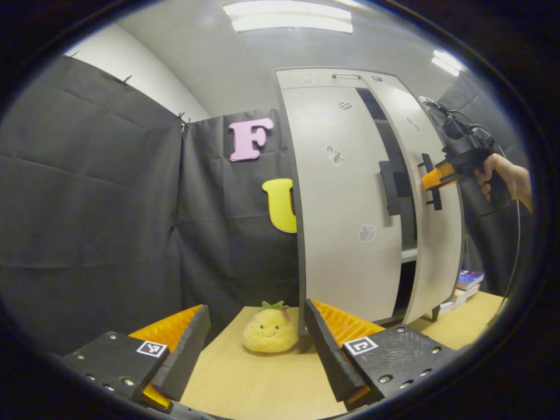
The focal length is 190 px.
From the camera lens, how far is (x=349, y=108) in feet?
1.48

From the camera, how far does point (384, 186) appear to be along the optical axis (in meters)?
0.41

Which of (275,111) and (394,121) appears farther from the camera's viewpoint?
(275,111)

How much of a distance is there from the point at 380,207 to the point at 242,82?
2370 mm

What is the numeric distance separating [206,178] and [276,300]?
2.848 feet

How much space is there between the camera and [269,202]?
94.8cm

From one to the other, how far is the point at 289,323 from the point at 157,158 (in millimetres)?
1061

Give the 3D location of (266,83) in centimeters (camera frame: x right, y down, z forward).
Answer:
(-9.3, -182.2, 186.0)

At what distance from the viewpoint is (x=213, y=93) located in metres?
1.91

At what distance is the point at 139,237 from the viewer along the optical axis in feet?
2.13

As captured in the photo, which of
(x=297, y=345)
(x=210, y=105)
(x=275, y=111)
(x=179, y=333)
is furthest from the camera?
(x=210, y=105)

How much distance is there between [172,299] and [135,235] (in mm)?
421

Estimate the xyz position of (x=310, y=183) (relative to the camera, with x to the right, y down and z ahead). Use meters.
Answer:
(0.075, -0.072, 0.442)

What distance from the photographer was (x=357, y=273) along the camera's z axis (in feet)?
1.31

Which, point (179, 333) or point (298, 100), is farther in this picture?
point (298, 100)

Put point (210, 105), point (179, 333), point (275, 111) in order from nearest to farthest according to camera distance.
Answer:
point (179, 333)
point (275, 111)
point (210, 105)

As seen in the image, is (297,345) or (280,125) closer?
(297,345)

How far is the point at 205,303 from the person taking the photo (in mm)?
886

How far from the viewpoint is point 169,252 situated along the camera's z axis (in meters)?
0.81

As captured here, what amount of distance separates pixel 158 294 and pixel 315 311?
88.7 centimetres

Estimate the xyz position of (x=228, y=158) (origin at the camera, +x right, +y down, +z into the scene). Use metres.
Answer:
(-0.292, -0.343, 1.014)

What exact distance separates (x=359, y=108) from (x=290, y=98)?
21.3cm

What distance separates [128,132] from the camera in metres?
0.62
